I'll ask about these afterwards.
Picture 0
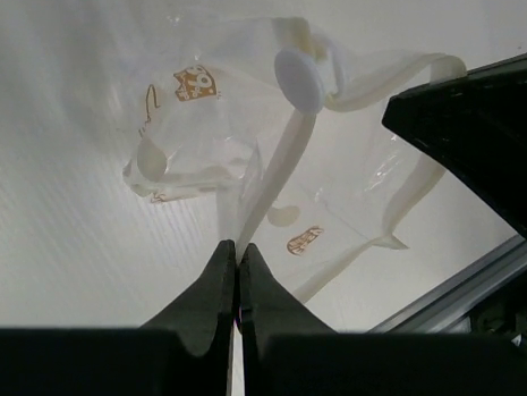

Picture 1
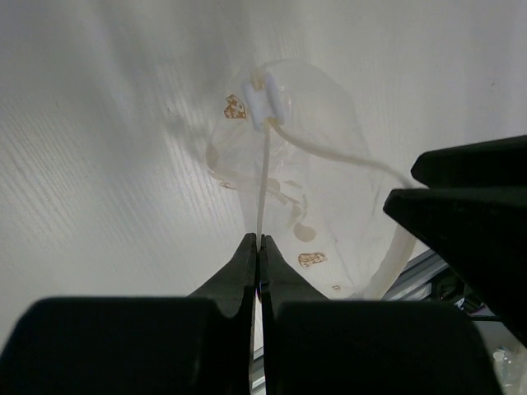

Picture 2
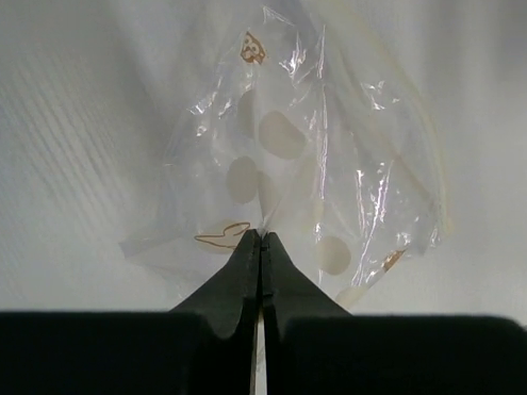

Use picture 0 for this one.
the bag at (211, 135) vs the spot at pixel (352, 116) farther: The spot at pixel (352, 116)
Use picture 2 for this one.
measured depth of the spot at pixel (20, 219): 8.2 inches
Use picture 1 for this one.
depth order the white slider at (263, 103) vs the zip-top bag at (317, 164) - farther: The zip-top bag
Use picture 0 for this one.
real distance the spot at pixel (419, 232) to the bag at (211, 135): 8.5 inches
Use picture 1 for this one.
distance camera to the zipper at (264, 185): 10.7 inches
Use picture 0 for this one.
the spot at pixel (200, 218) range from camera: 11.4 inches
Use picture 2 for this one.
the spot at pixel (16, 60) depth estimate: 7.1 inches
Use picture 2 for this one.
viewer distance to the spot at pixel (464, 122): 10.2 inches
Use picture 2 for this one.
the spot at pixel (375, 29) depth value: 8.6 inches
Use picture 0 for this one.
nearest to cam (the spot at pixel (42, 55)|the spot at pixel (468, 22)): The spot at pixel (42, 55)
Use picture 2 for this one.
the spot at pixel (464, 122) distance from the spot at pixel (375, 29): 3.5 inches
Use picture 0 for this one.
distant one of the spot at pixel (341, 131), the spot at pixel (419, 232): The spot at pixel (419, 232)
